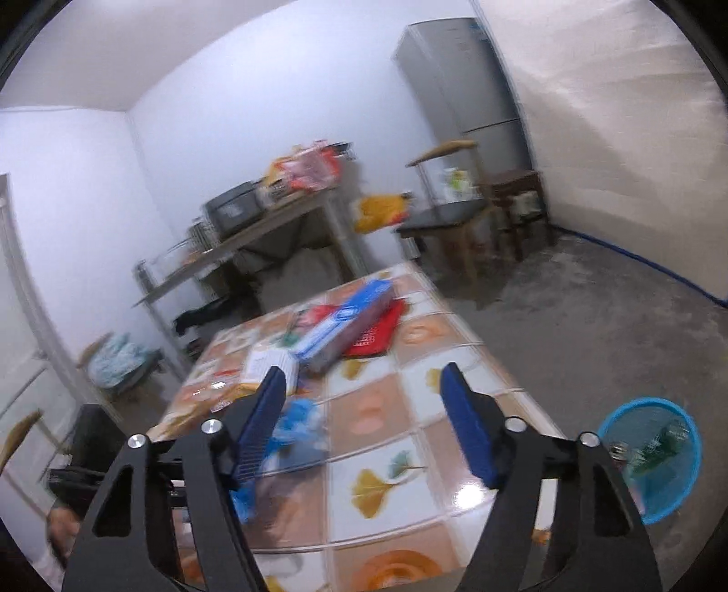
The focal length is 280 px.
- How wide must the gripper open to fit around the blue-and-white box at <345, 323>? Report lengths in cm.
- 6.0 cm
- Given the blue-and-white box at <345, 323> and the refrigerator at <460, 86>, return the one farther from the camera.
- The refrigerator
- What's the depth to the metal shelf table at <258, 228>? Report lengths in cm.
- 107.2 cm
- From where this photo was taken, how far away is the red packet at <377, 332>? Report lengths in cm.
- 43.8 cm
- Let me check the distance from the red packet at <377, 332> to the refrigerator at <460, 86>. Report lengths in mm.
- 1861 mm
